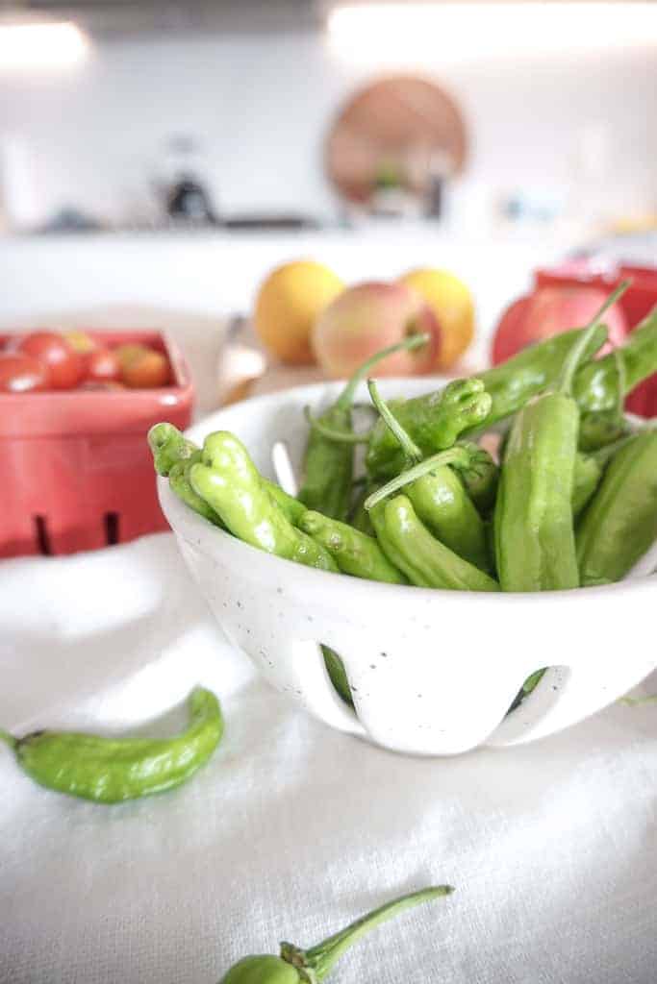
(1) Give the 3D distance separating the lemon seen at (293, 308) and the spot at (533, 818). Round it. Use a full sentence.
Solution: Measured in 3D, the distance from the lemon seen at (293, 308) to the spot at (533, 818) is 36 cm.
(2) Could you estimate how far the apple seen at (552, 318) is from the camera? Round it. Use a full sentence.
Solution: The apple seen at (552, 318) appears at a camera distance of 54 cm.
(3) For this photo, is the cherry tomato seen at (54, 357) or the lemon seen at (293, 308) closer to the camera? Use a full sentence.
Solution: Of the cherry tomato seen at (54, 357) and the lemon seen at (293, 308), the one in front from the camera's view is the cherry tomato.
(4) I want to know how far the spot at (533, 818) is from the camera. Round it. Use a full sentence.
Solution: From the look of it, the spot at (533, 818) is 37 cm from the camera.
